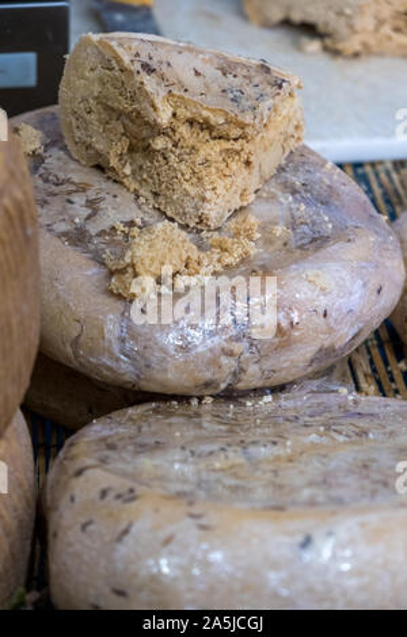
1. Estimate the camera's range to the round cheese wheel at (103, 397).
0.677 m or so.
